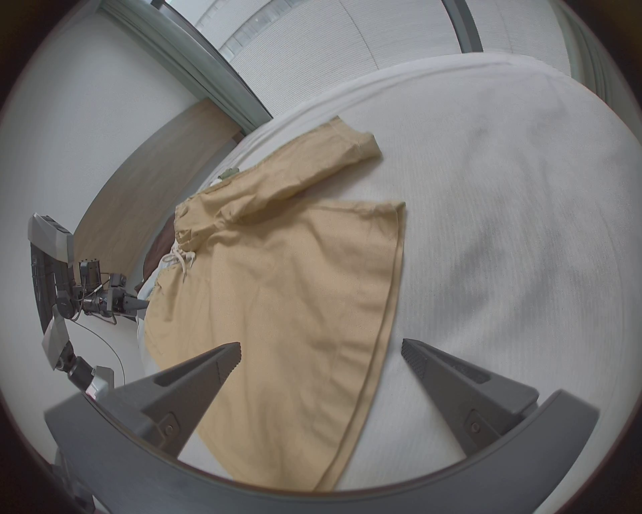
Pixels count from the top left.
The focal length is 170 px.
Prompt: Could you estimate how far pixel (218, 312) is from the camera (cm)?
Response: 18.0 cm.

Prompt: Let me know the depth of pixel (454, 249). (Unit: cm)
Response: 8.1 cm.

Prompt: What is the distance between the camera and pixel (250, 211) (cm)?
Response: 19.5 cm.

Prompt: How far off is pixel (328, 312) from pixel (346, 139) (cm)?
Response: 23.1 cm.

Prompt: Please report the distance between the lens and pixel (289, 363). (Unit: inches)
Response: 4.1 in.

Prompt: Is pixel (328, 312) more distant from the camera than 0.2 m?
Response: Nope.

